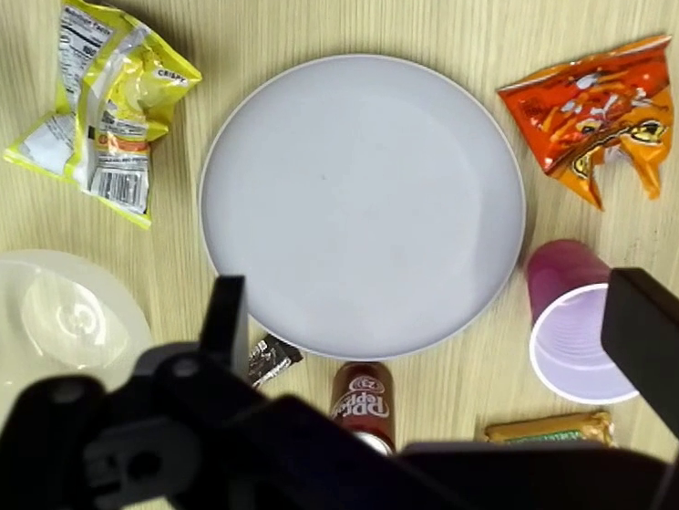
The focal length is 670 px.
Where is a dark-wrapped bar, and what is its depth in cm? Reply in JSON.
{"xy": [272, 359], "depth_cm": 59.4}
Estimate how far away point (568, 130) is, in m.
0.47
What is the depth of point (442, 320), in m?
0.57
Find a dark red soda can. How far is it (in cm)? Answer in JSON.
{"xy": [364, 400], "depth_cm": 54.8}
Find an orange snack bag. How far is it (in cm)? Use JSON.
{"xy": [601, 112], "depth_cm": 45.9}
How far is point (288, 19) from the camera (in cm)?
51.0
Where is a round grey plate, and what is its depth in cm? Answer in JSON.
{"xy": [364, 204], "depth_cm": 55.2}
